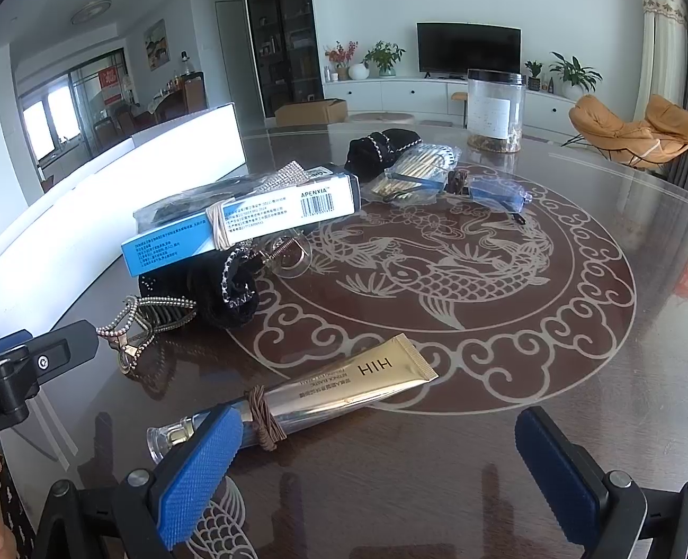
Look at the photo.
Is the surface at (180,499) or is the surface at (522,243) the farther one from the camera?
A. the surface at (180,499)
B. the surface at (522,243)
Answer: B. the surface at (522,243)
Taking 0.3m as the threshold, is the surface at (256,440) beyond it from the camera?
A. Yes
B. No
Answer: B. No
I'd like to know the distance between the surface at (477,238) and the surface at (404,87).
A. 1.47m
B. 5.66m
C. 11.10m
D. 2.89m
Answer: D. 2.89m
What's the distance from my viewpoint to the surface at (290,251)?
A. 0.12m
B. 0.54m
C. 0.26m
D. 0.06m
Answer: C. 0.26m
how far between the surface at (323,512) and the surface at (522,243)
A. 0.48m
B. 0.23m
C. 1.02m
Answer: B. 0.23m
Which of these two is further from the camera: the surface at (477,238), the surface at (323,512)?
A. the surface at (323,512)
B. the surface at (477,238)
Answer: B. the surface at (477,238)
